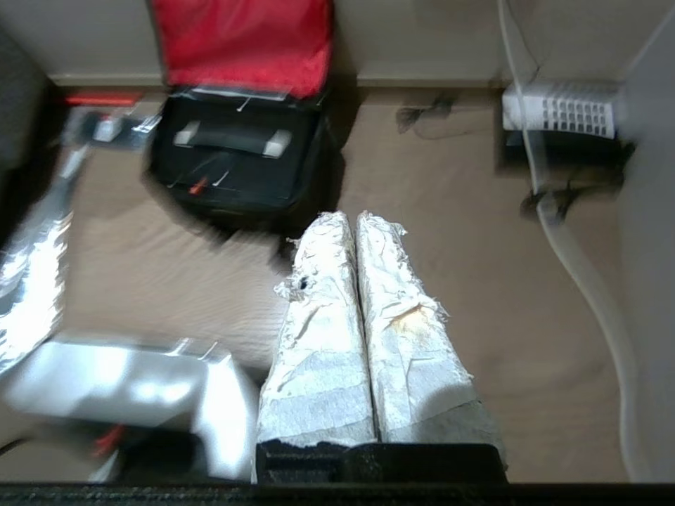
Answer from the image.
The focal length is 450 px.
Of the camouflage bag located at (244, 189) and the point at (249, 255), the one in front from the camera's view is the camouflage bag located at (244, 189).
